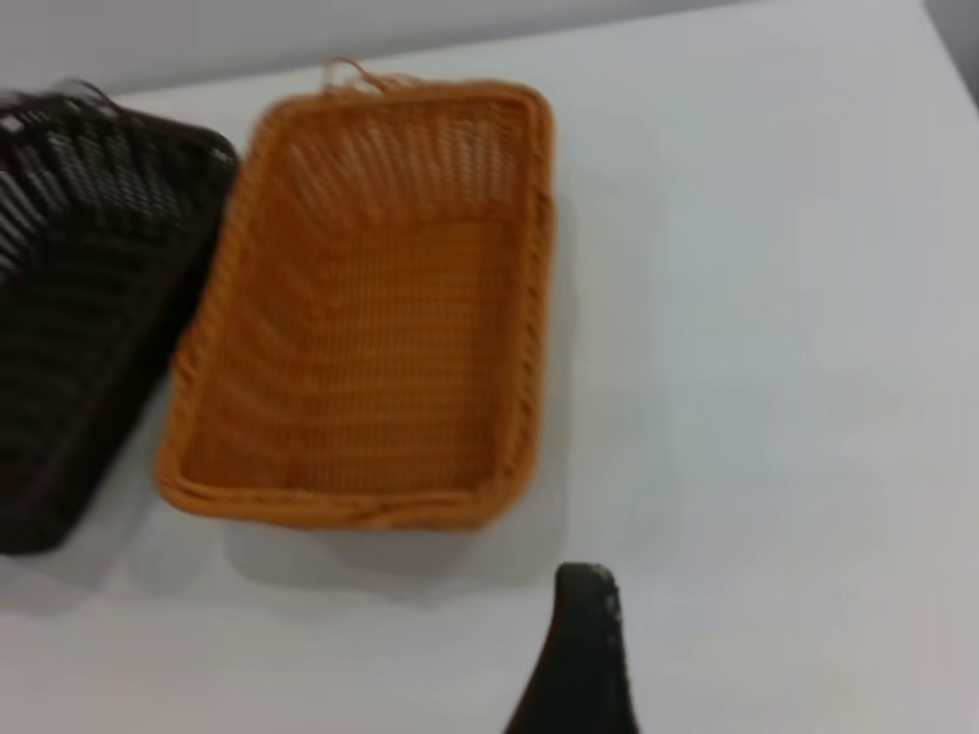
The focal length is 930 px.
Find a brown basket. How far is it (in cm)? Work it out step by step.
Position in the image: (358, 360)
Edge pixels: (208, 286), (543, 317)
Size in the image = √((543 − 208)² + (317 − 286)²) = 336 px
Actual size ≈ 20.0 cm
Distance = focal length × actual size / size in the image = 930 × 20.0 / 336 = 55.4 cm
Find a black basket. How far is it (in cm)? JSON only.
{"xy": [113, 191], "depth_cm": 70.5}
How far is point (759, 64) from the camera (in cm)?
67.5
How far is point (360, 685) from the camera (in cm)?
47.1
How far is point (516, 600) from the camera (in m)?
0.48
